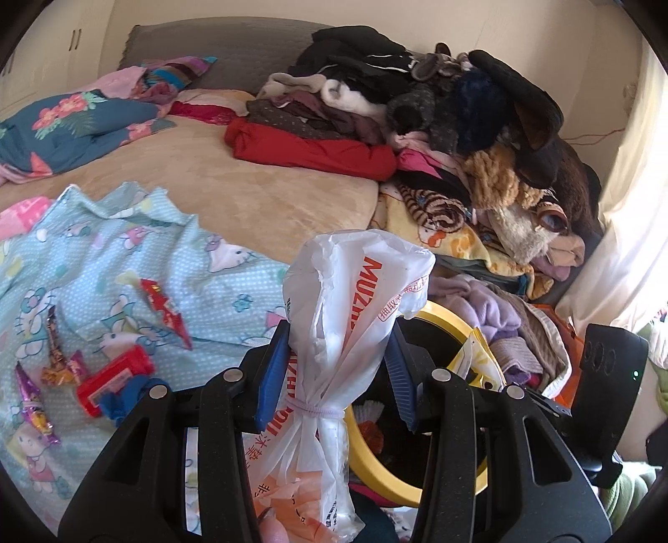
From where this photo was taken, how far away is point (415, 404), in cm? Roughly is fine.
6 centimetres
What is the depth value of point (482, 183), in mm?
645 millimetres
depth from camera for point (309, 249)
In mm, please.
108 millimetres
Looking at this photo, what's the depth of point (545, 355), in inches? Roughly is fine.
21 inches
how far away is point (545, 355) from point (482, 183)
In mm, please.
550 millimetres
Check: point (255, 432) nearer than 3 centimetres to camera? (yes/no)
no
